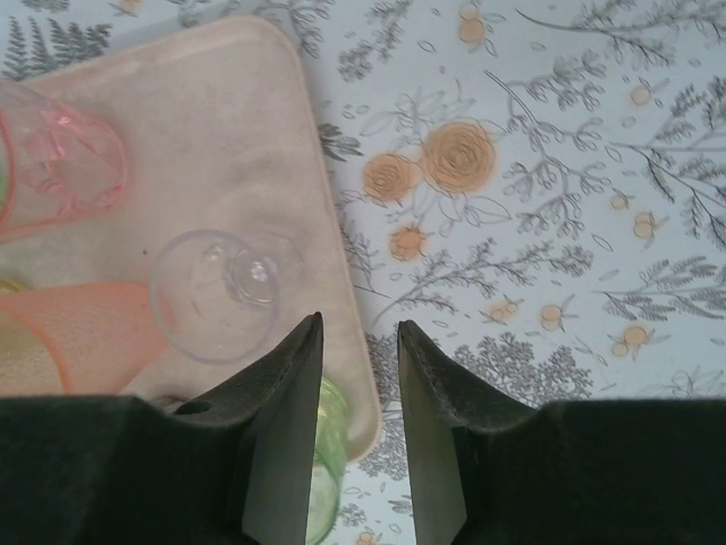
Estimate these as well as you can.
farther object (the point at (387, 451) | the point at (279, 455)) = point at (387, 451)
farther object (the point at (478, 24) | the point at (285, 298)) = point at (285, 298)
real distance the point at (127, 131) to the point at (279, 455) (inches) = 10
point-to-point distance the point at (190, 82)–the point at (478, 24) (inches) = 6
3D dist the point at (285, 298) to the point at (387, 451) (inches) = 5
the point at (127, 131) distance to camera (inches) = 11
